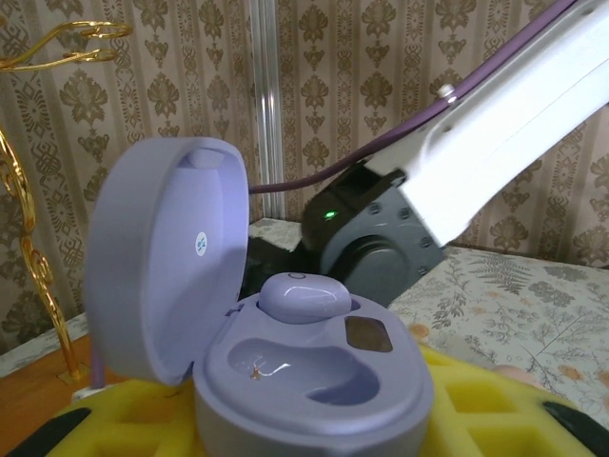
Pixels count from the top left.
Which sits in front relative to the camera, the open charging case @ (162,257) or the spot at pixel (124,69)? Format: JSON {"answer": "open charging case @ (162,257)"}
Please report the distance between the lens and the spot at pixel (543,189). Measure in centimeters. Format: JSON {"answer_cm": 67}
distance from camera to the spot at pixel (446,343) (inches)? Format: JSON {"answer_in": 18}
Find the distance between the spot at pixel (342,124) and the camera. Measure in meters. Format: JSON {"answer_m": 0.81}
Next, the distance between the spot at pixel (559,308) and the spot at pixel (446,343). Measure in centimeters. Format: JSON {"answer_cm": 19}
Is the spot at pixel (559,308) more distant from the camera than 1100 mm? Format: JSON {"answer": false}
